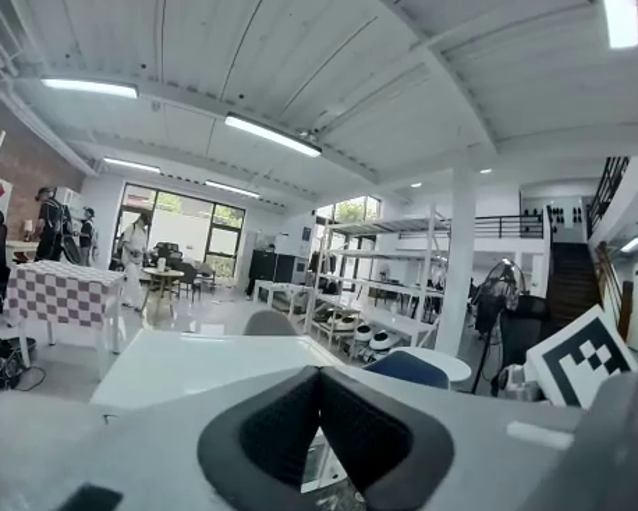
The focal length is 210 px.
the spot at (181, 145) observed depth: 3.2 m
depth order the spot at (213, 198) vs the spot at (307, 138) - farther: The spot at (213, 198)
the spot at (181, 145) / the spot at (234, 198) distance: 1.7 m
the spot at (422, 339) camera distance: 2.2 m
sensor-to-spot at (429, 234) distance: 2.1 m
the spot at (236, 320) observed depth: 3.3 m
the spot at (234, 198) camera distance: 4.7 m
